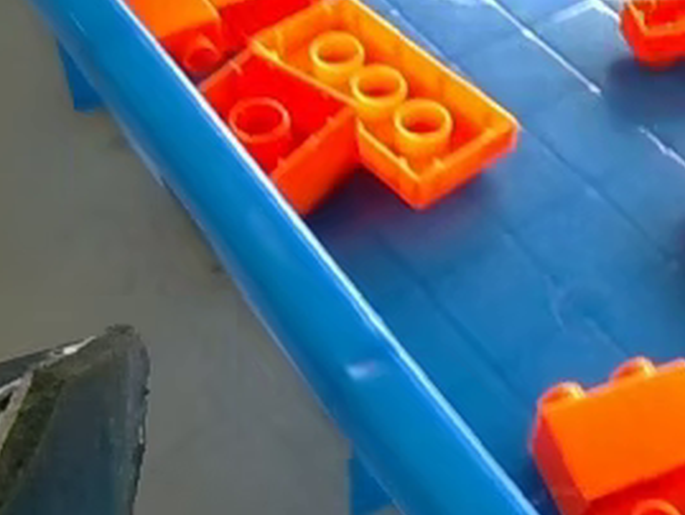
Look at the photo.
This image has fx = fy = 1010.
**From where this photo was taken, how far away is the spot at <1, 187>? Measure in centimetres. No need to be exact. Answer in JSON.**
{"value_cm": 24}

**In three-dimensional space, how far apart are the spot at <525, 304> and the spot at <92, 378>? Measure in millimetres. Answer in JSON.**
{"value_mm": 135}

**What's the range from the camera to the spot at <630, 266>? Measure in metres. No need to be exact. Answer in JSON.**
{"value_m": 0.21}

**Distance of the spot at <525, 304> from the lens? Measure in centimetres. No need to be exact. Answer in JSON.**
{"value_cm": 21}

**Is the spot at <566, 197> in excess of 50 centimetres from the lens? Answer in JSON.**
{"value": false}

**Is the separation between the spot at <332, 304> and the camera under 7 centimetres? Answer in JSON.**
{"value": false}

